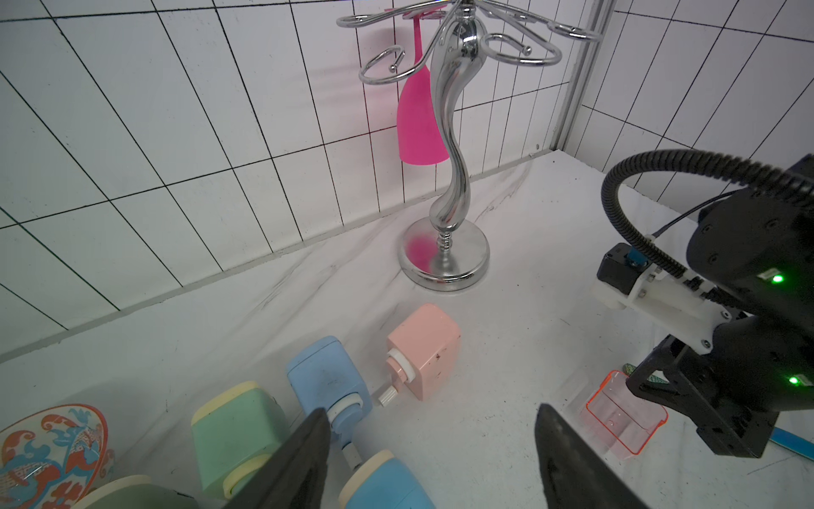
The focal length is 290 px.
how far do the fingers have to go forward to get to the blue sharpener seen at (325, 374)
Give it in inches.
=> about 4.7 in
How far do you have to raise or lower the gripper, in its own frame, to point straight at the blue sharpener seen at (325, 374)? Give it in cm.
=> down: 11.4 cm
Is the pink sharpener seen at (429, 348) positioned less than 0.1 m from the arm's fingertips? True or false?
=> false
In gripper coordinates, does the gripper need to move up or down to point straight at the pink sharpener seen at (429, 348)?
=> down
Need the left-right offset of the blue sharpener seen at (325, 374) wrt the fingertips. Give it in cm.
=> left: 8.5 cm
